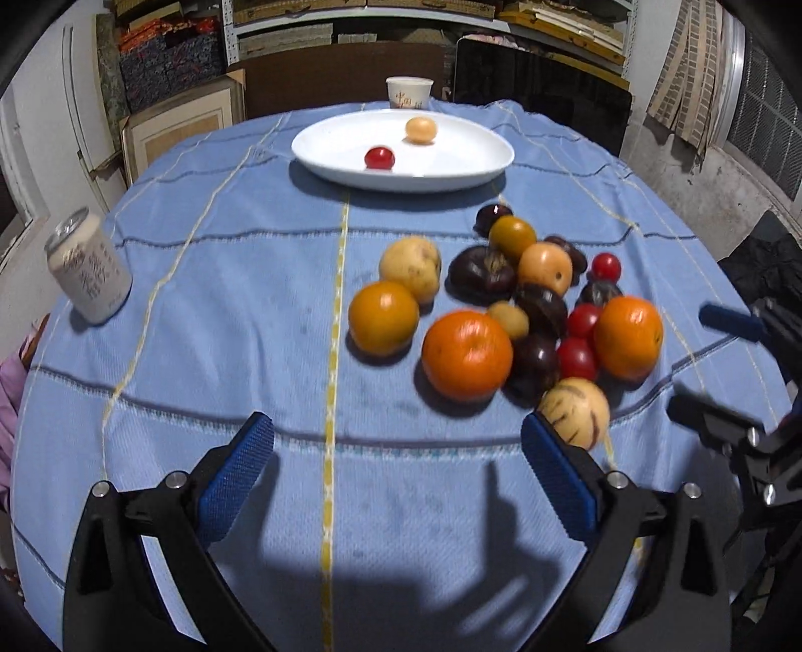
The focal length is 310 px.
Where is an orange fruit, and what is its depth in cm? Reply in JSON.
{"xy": [466, 356], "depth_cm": 13.7}
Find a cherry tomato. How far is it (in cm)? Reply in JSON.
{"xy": [605, 266], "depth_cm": 20.6}
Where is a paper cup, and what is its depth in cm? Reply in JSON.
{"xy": [407, 91], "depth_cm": 36.0}
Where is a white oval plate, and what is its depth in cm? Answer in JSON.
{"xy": [466, 155], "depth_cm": 34.2}
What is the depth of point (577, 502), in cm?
6.3
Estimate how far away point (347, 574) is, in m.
0.105
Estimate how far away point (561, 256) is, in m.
0.186
